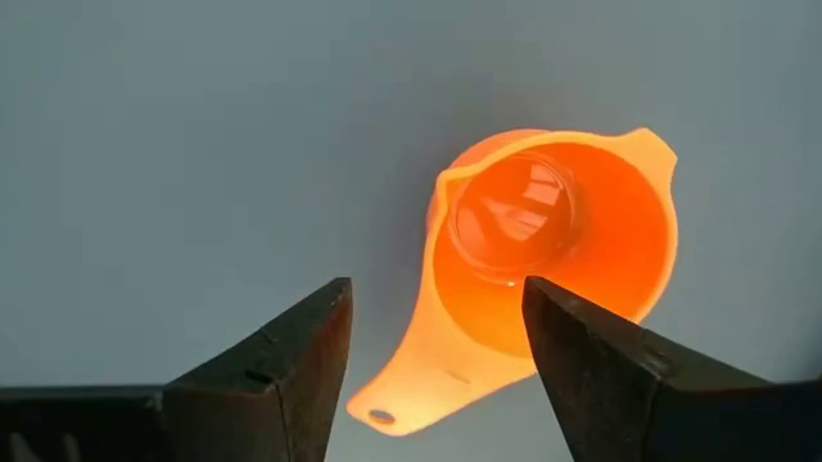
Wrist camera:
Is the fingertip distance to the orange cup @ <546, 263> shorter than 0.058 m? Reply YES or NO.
NO
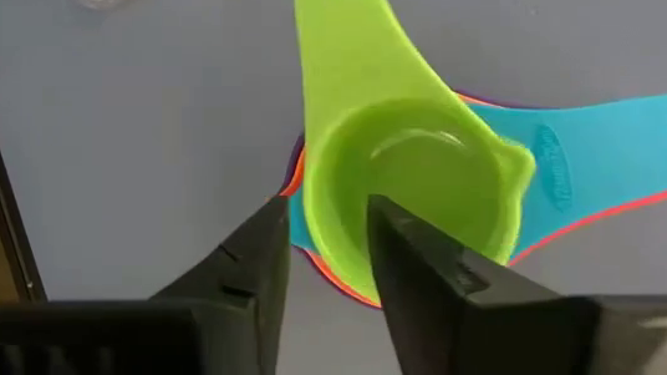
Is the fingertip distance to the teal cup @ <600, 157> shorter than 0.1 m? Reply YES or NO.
YES
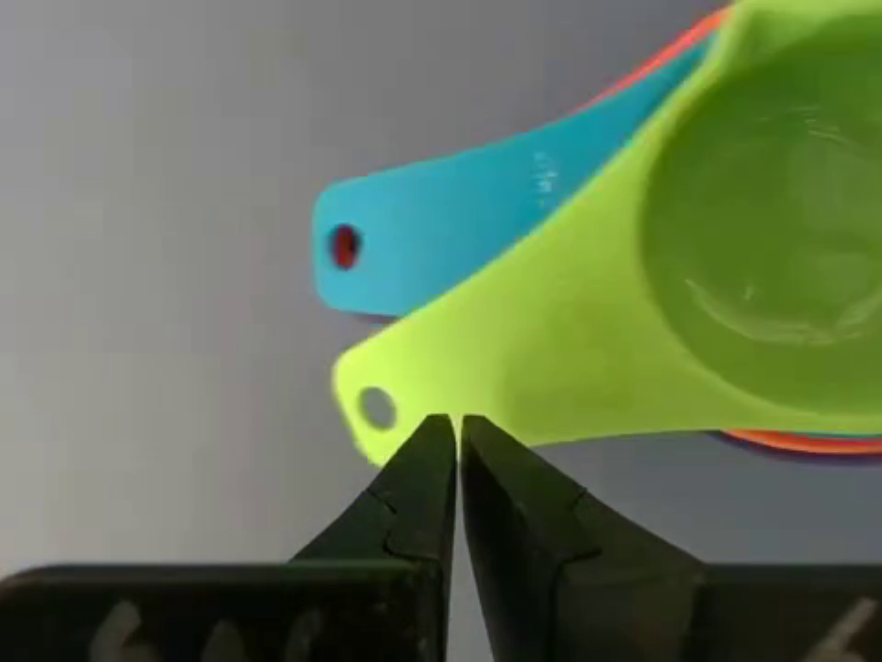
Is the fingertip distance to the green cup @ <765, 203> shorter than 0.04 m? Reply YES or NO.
NO
